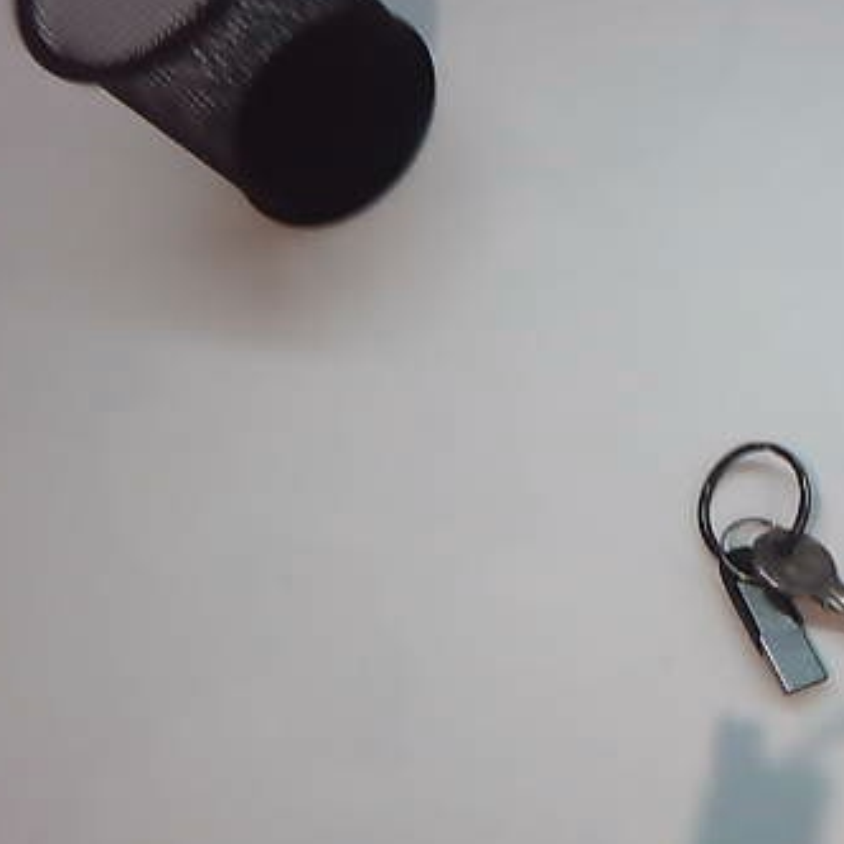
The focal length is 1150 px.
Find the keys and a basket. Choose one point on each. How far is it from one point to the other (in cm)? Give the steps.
Keys: pixel (781, 568), depth ≈ 30.8 cm
Basket: pixel (235, 59), depth ≈ 33.4 cm
Gap in the image plane ≈ 21.1 cm
Depth gap = 33.4 - 30.8 = 2.6 cm
Total distance = sqrt(gap in the image plane^2 + depth gap^2) = sqrt(21.1^2 + 2.6^2) = 21.3 cm
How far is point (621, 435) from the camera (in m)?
0.342
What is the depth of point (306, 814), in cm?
35.5
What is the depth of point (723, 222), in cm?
34.5
